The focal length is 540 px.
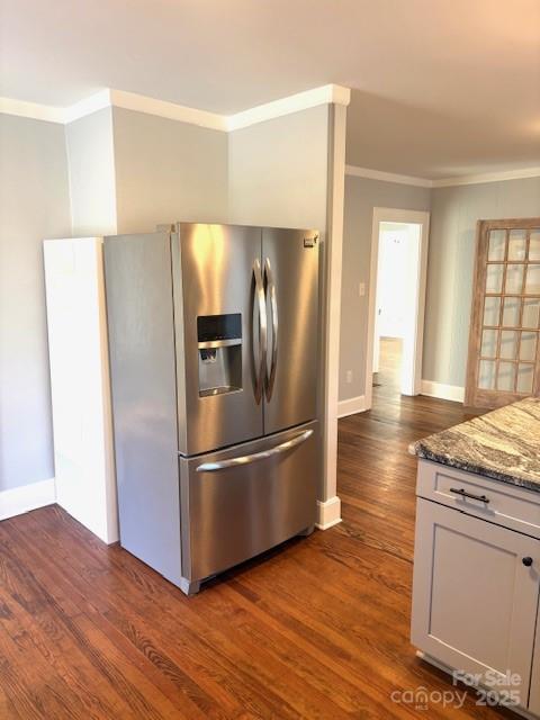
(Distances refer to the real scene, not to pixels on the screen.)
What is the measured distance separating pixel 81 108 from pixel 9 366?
1.57 meters

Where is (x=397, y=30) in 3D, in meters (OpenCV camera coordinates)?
(0.50, -1.30, 2.12)

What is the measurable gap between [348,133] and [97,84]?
1.78 metres

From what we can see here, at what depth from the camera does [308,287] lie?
2.82 m

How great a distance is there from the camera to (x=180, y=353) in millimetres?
2367

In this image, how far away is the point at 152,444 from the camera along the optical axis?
2.62m

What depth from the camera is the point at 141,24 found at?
2.06m

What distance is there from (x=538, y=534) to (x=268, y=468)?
1365 mm

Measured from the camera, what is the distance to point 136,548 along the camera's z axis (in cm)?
284

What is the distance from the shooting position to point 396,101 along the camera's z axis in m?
3.04

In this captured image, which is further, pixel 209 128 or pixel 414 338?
pixel 414 338

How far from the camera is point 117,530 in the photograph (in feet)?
9.93

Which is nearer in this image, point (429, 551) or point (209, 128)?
point (429, 551)

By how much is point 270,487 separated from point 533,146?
354cm

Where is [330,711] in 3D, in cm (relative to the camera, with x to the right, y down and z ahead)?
(21, 124, 189)

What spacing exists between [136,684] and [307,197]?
244cm

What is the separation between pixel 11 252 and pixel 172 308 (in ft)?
4.62

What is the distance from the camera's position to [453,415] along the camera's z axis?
5.51 metres

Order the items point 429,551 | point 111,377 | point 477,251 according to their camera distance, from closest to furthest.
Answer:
point 429,551
point 111,377
point 477,251

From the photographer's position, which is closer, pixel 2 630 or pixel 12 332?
pixel 2 630

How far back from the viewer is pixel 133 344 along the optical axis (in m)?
2.66

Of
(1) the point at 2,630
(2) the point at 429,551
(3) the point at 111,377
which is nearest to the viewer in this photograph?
(2) the point at 429,551

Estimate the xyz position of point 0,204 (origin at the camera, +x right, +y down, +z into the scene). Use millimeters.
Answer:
(-1556, -900, 3094)
